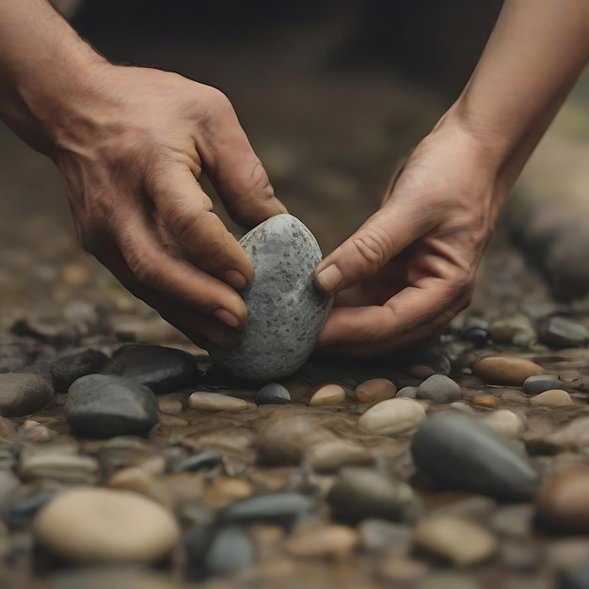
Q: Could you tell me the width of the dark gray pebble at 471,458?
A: To fit around the dark gray pebble at 471,458, the fingers should spread 29 millimetres.
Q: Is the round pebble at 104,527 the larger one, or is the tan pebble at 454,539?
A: Of the round pebble at 104,527 and the tan pebble at 454,539, the object with the longer maximum extent is the round pebble.
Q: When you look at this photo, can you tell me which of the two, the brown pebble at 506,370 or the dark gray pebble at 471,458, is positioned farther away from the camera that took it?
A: Between the brown pebble at 506,370 and the dark gray pebble at 471,458, the object deeper in the scene is the brown pebble.
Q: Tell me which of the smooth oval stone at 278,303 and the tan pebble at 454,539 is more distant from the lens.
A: Ranking the smooth oval stone at 278,303 and the tan pebble at 454,539 by depth, the farther comes out as the smooth oval stone.
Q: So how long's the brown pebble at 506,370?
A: The estimated length of the brown pebble at 506,370 is 40 millimetres.
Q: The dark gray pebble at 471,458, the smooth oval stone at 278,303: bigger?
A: In the comparison of the dark gray pebble at 471,458 and the smooth oval stone at 278,303, the larger is the smooth oval stone.
